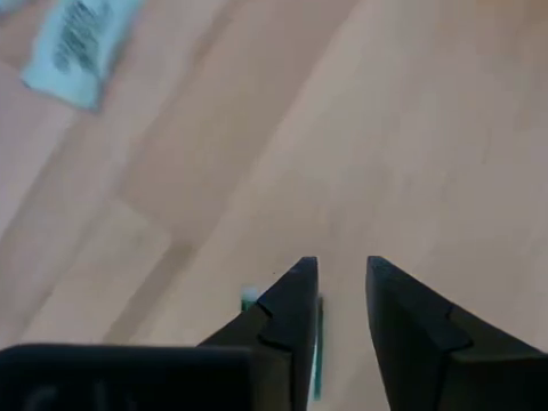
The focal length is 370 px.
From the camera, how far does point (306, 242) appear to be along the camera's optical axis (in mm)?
173

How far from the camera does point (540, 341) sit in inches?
6.87

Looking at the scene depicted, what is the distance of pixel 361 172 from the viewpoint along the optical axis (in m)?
0.17

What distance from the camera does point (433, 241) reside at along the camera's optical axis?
0.17 metres

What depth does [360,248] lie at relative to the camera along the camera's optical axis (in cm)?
17.4

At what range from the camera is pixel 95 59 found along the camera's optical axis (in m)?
0.17

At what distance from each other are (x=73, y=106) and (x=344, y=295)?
0.496ft

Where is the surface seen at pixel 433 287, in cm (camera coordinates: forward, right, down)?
(17.4, 7.8, 4.0)

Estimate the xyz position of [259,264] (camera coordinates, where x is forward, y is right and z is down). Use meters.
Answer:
(0.172, -0.006, 0.027)

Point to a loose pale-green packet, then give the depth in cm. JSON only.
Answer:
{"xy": [78, 40], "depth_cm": 17.1}

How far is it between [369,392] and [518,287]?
0.297 ft

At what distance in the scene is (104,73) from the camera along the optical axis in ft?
0.56

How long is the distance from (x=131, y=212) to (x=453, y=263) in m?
0.15

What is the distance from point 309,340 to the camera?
0.08 m

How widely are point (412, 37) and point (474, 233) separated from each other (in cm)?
10.1
